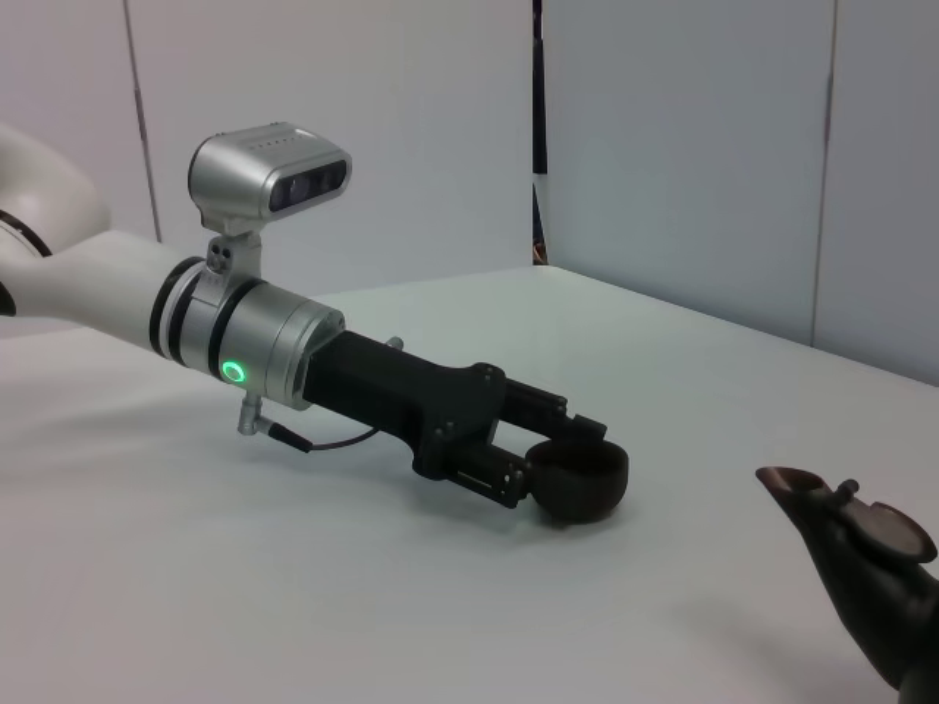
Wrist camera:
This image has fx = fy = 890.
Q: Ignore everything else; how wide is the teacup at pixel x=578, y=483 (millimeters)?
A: 50
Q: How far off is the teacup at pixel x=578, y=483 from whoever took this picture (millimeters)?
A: 434
